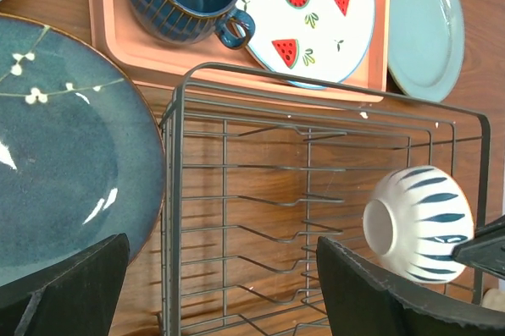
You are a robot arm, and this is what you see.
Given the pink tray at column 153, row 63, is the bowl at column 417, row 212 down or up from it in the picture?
Down
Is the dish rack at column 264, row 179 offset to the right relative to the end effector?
Yes
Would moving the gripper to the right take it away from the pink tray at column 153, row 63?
Yes
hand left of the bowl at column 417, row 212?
Yes
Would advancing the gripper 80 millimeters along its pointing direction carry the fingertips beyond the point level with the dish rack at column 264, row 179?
No
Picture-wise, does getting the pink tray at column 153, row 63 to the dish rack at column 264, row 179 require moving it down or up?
Down
